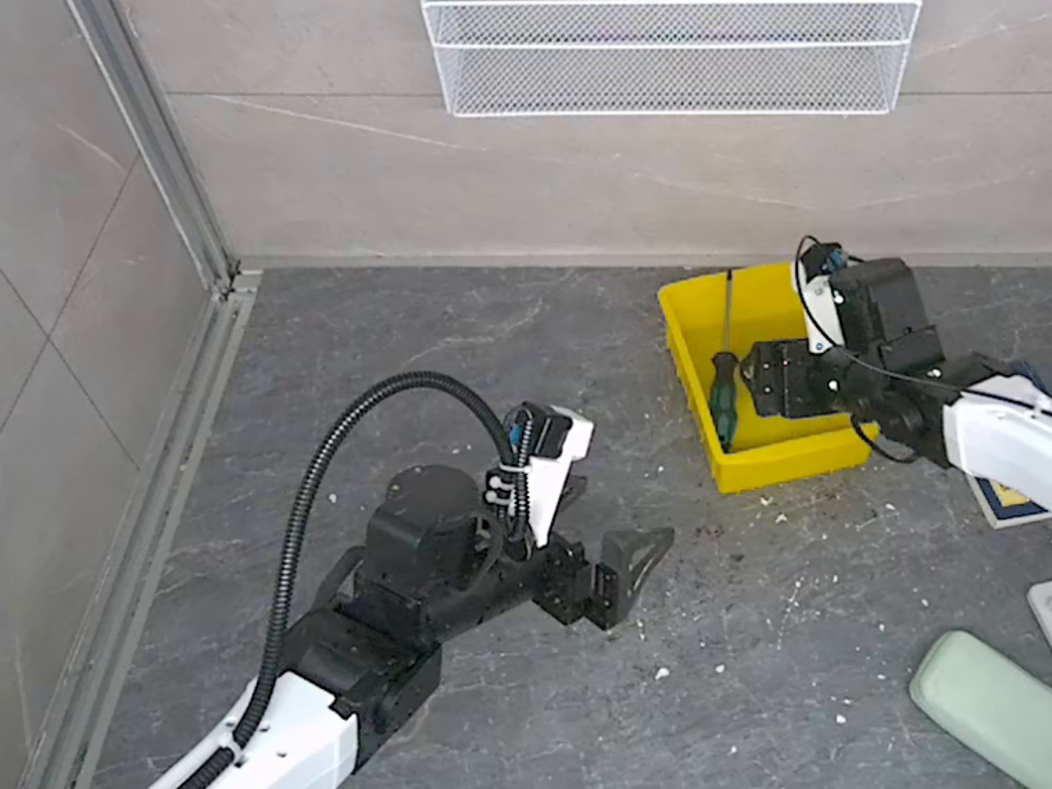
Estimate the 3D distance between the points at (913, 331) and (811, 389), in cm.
13.2
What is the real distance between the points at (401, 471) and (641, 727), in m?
0.383
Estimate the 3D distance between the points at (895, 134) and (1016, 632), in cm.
54.8
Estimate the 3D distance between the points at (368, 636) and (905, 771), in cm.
49.4
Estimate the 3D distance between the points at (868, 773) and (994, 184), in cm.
68.7
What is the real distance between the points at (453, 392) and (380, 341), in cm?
58.9
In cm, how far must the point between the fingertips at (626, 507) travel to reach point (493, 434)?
17.2
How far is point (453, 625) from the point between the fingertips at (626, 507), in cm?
17.8
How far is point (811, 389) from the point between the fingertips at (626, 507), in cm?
19.8
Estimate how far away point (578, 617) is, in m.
0.702
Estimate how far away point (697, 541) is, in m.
0.993
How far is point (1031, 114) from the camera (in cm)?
111.0
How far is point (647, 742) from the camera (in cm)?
87.2
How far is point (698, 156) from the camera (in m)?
1.156
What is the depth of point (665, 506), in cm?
101.9
